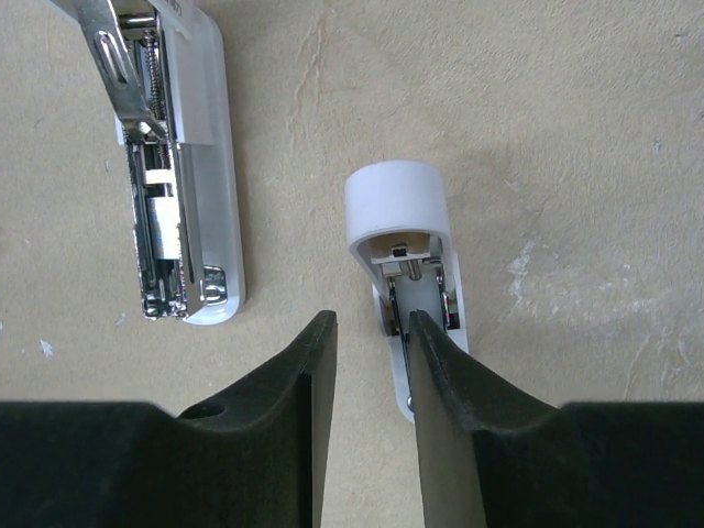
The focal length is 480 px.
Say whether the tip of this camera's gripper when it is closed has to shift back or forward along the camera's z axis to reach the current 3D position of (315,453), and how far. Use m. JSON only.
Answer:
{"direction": "back", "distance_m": 0.051}

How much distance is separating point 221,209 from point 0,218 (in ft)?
0.311

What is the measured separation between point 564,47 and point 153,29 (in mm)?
120

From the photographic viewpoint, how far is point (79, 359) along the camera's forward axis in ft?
0.647

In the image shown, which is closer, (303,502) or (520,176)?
(303,502)

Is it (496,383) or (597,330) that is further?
(597,330)

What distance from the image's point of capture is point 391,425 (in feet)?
0.596

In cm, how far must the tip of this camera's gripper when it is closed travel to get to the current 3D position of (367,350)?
3.1

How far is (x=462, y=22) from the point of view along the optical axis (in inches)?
5.84

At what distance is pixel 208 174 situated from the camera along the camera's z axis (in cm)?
15.7

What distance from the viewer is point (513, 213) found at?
15.8 centimetres

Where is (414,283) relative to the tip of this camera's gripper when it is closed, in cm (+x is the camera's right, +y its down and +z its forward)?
(1.3, -1.2, -0.2)

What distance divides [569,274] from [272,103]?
0.381 feet

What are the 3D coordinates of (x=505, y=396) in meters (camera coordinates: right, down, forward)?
(0.026, 0.023, 0.080)

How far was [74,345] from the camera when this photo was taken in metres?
0.196

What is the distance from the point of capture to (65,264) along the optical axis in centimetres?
18.9

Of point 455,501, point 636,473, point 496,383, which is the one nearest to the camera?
point 636,473

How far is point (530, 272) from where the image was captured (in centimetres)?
16.1

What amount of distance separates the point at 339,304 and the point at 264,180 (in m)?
0.051

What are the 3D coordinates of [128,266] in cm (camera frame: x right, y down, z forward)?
(-8.4, 0.1, 18.5)

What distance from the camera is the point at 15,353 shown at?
202 millimetres

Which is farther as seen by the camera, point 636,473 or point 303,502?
point 303,502

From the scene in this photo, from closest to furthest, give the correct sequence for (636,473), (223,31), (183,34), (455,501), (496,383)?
(636,473), (455,501), (496,383), (183,34), (223,31)

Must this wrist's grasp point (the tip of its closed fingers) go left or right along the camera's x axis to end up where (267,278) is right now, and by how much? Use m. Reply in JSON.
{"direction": "left", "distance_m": 0.037}

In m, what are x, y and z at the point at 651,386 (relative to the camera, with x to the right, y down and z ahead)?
(0.107, 0.044, 0.162)

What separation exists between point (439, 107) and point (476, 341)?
0.082m

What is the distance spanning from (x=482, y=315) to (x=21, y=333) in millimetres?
183
